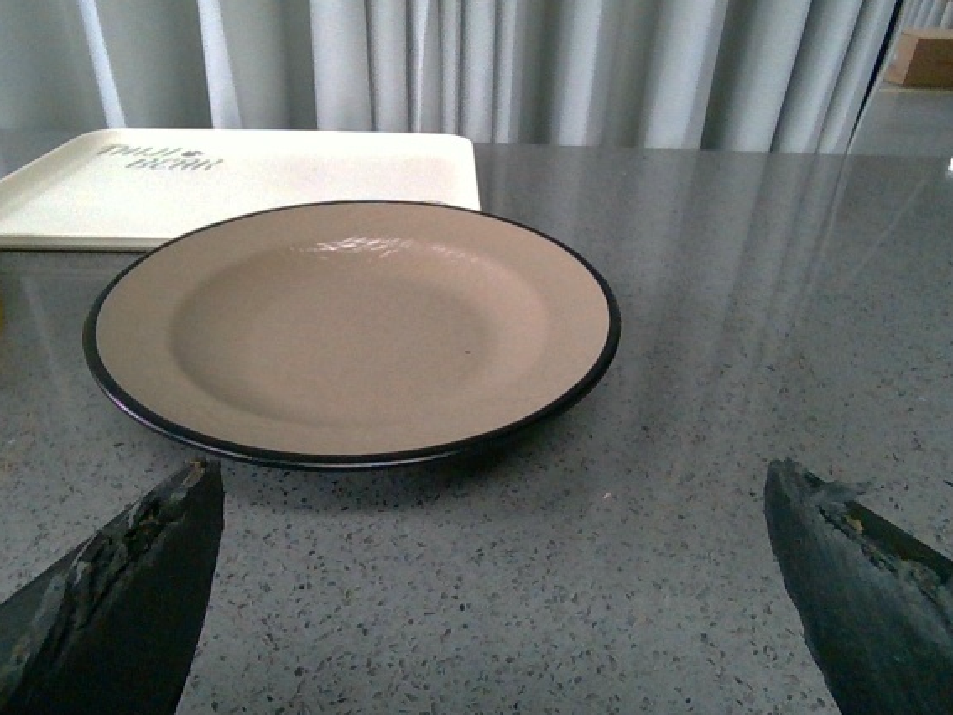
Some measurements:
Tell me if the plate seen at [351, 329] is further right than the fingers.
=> No
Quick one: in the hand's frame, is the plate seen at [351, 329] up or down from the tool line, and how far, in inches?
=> Down 3.7 in
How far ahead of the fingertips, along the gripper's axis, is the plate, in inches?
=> Approximately 8.2 in
